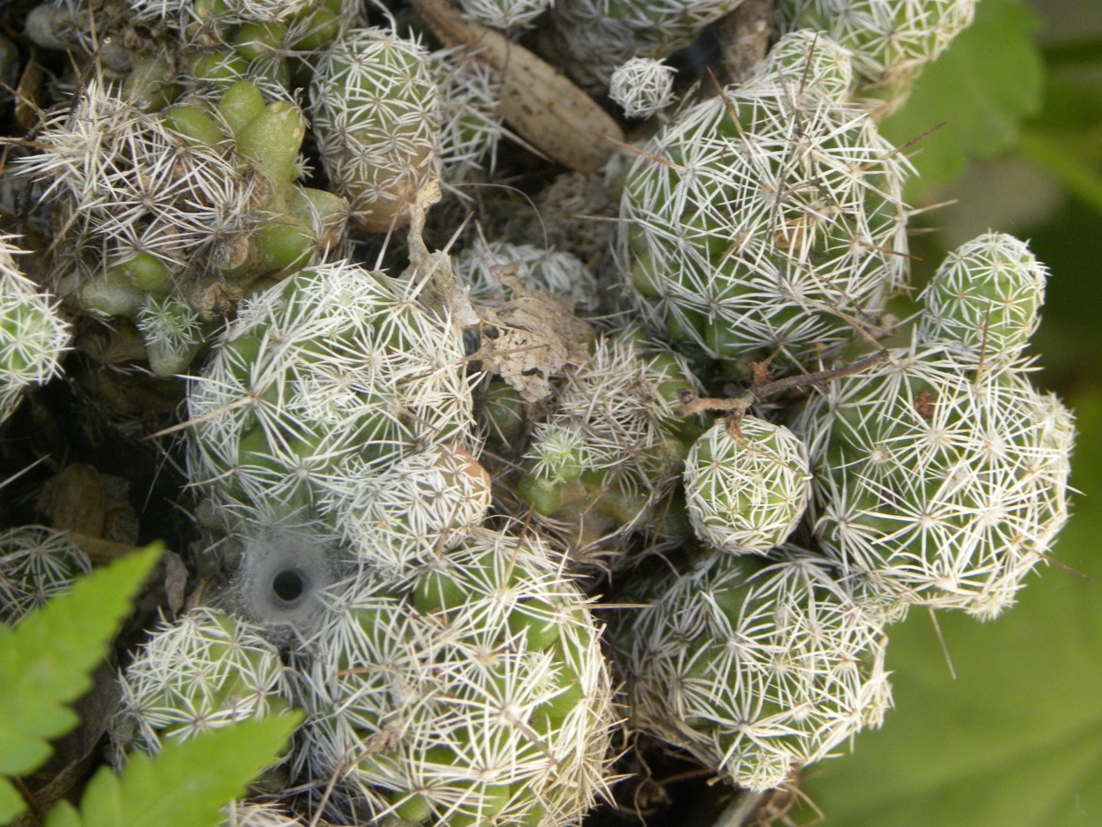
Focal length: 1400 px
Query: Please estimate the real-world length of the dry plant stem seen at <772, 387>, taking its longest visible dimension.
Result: 0.026 meters
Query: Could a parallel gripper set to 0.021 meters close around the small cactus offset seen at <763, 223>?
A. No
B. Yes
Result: A.
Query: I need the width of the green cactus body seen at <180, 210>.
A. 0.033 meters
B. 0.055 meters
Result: A.
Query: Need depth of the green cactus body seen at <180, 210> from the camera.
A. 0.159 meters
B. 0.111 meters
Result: A.
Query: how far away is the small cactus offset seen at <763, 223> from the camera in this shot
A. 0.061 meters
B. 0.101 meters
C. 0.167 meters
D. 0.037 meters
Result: C.
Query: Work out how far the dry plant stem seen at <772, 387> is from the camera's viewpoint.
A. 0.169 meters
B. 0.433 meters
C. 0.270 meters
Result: A.
